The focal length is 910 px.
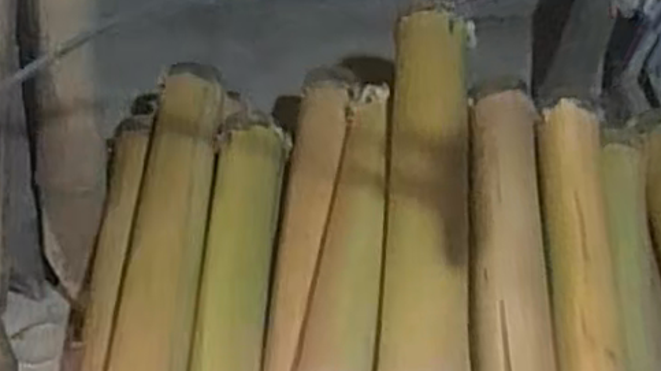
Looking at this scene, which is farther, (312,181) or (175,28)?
(175,28)

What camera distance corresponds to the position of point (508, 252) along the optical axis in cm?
85.9

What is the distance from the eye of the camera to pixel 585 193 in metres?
0.922

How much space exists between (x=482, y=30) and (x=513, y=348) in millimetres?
756

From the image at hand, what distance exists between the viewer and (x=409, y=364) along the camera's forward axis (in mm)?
809

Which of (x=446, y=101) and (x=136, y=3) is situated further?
(x=136, y=3)

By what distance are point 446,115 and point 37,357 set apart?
53.5cm

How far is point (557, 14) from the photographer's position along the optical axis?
1.393 metres

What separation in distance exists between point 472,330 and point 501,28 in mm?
745

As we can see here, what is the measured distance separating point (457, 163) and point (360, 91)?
0.171 metres

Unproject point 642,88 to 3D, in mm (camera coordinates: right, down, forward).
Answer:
(427, -133, 1247)

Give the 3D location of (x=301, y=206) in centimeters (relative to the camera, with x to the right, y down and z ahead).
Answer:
(-3.1, 2.2, 99.0)

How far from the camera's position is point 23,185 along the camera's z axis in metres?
1.032

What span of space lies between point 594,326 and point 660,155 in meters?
0.284

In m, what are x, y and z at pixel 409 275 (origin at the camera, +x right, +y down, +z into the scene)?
(0.074, 0.085, 0.854)

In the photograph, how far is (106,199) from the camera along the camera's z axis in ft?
3.386

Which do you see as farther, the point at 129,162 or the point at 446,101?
the point at 129,162

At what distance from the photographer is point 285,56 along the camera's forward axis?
1.333m

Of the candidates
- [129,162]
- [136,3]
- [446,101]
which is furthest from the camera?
[136,3]

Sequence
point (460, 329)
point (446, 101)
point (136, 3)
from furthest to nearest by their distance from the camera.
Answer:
1. point (136, 3)
2. point (446, 101)
3. point (460, 329)

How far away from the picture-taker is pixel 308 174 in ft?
3.293

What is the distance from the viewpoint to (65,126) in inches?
36.57

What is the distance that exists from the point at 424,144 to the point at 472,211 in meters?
0.088
